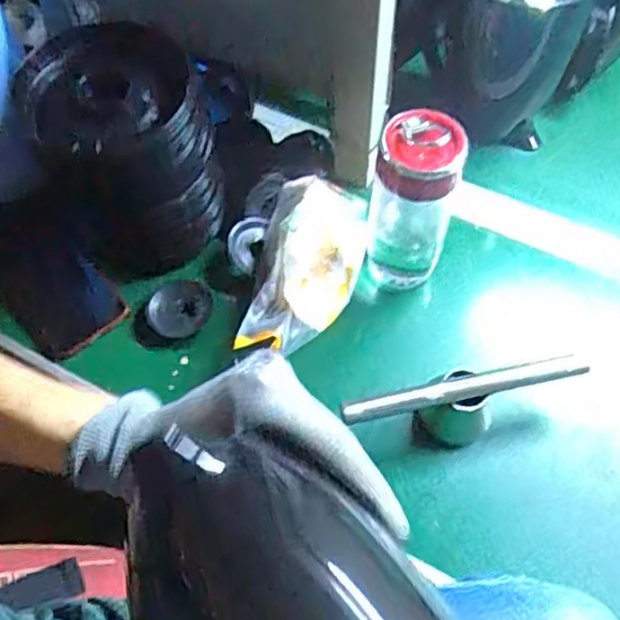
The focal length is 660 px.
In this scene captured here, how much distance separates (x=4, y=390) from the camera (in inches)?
12.82

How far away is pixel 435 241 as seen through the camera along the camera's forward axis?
0.589 meters

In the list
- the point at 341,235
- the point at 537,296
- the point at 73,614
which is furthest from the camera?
the point at 537,296

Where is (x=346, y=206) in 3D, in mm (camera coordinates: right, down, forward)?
(36, -102, 650)

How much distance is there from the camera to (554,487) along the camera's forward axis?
54.6 centimetres

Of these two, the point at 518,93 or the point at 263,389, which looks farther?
the point at 518,93

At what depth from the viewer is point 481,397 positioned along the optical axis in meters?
0.524

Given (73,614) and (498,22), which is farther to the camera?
(498,22)

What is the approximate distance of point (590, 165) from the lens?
2.513ft

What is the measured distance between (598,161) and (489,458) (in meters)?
0.407

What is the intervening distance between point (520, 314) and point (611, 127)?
10.27 inches

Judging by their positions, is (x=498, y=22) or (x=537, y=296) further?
(x=537, y=296)

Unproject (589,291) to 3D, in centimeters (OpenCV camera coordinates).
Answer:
(36.0, -2.4, 85.1)

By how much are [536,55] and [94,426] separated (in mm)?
561

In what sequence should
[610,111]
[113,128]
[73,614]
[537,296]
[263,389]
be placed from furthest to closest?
[537,296] → [610,111] → [113,128] → [73,614] → [263,389]

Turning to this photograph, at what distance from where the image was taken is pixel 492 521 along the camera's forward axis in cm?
53.6

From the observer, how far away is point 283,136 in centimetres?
73.8

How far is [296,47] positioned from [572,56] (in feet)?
0.949

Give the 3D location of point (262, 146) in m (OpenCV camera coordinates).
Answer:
(-0.053, -0.185, 0.746)

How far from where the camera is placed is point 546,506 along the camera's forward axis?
540 mm

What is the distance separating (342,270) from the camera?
0.624m

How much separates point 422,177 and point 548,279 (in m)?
0.420

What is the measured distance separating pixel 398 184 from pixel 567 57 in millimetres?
288
